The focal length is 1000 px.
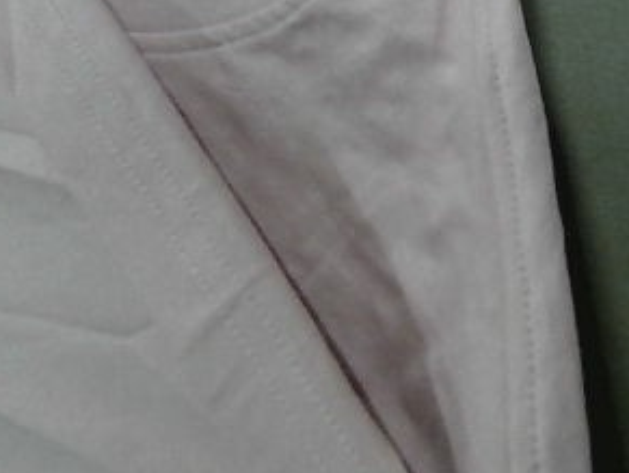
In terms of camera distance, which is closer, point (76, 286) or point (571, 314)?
point (571, 314)

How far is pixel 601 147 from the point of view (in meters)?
0.192

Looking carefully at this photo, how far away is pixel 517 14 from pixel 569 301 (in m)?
0.060

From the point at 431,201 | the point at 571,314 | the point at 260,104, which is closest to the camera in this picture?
the point at 571,314

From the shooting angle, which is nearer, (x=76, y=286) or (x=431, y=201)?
(x=431, y=201)

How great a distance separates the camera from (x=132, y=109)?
0.750ft

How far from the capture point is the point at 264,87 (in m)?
0.222

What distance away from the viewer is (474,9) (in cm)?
20.0

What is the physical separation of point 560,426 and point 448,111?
6.8 cm

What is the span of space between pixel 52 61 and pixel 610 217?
5.16 inches

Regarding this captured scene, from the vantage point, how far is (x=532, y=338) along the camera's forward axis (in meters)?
0.178

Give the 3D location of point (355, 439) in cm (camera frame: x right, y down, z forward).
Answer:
(0.8, 3.8, 19.2)

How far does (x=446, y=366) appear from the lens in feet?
0.645

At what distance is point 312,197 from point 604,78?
0.067m

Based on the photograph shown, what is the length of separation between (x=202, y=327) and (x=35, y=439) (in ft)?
0.178

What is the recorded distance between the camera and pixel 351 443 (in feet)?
0.627

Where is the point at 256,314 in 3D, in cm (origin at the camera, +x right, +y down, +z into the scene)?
(-1.2, 1.6, 20.8)

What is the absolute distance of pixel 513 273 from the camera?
0.608 ft

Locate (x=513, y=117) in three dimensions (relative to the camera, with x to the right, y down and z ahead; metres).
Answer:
(0.039, -0.023, 0.193)

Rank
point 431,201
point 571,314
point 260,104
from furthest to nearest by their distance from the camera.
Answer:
point 260,104, point 431,201, point 571,314

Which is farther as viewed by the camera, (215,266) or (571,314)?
(215,266)

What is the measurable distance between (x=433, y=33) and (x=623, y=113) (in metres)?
0.043

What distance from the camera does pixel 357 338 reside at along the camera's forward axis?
0.211 meters
